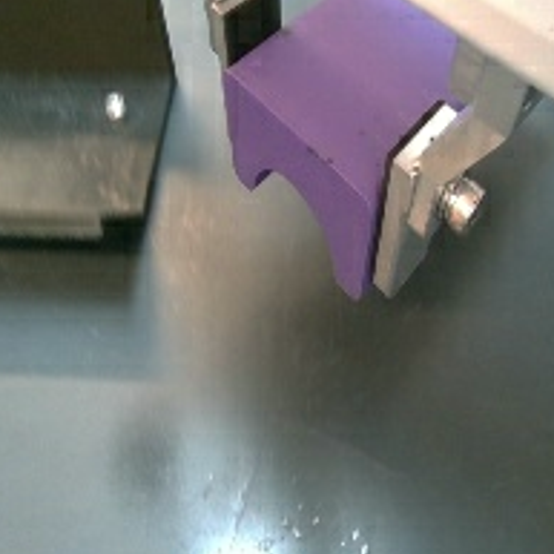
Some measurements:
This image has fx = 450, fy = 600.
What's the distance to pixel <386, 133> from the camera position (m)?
0.124 m.
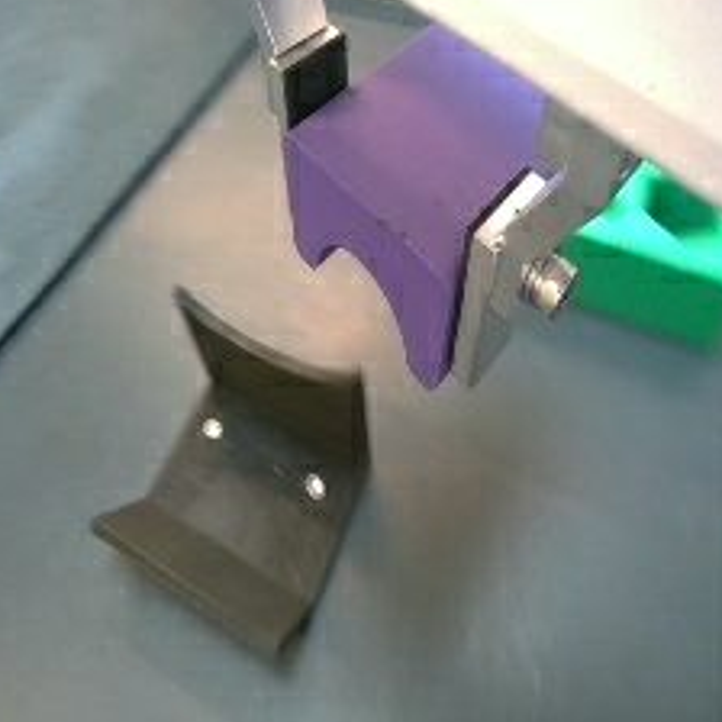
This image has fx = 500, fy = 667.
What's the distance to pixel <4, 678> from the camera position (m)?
0.276 m.
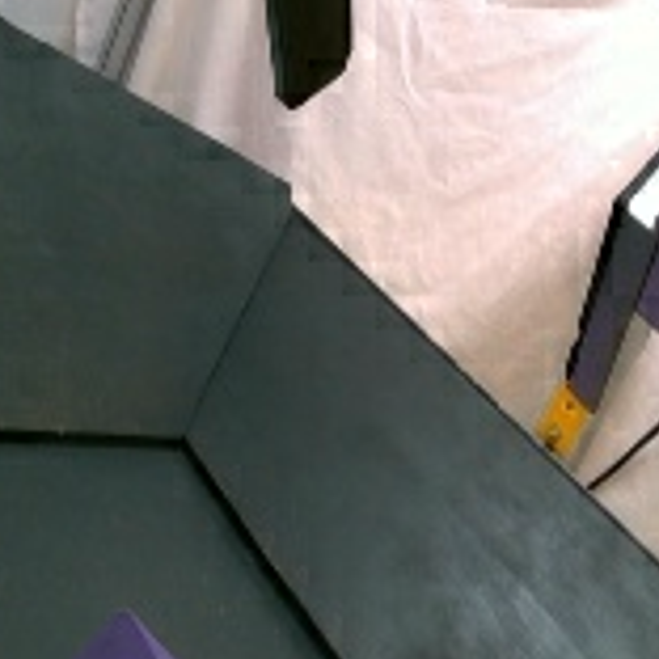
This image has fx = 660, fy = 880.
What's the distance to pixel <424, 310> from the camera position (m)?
0.677 m.
